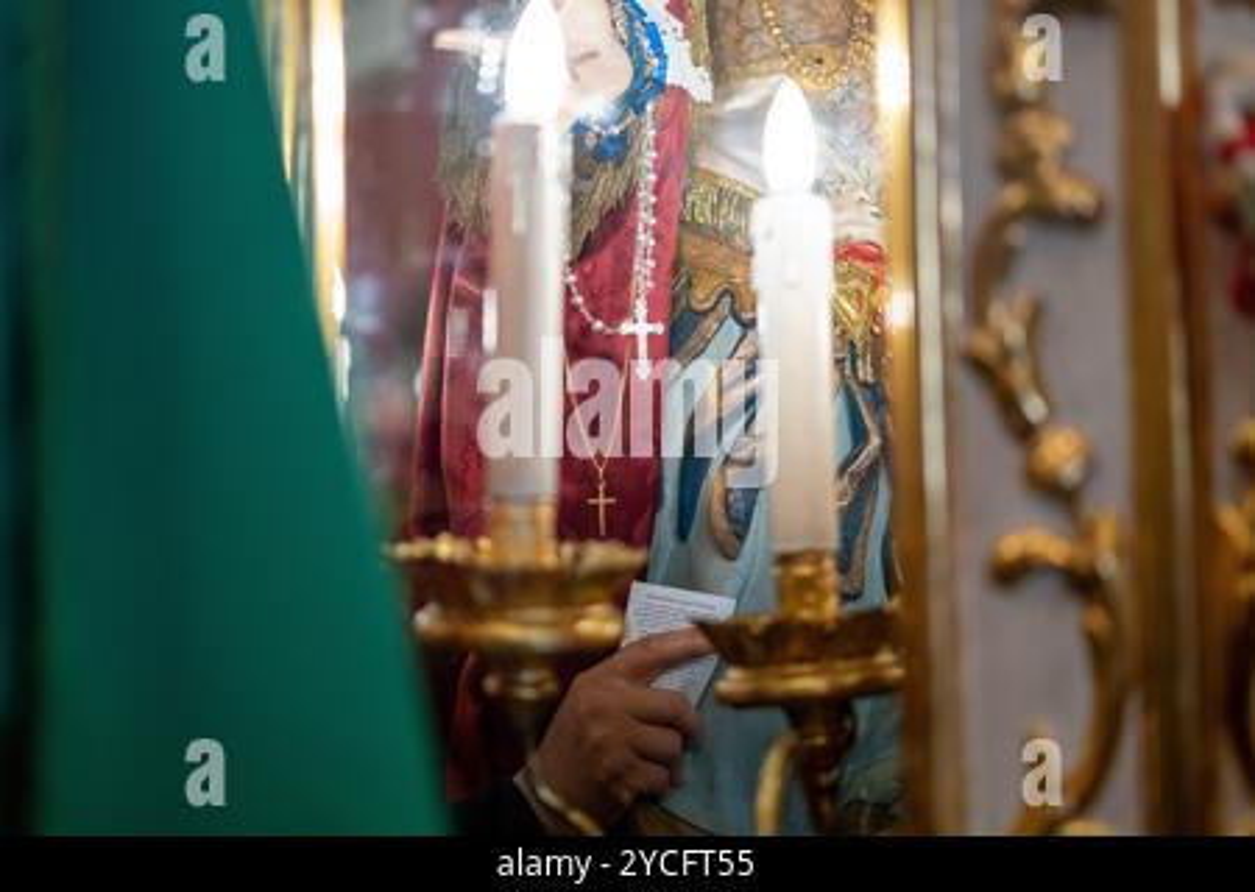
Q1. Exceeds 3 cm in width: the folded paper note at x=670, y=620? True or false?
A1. true

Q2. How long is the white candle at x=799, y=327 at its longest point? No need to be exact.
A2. 20 cm

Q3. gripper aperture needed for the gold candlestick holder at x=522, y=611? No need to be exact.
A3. 9 cm

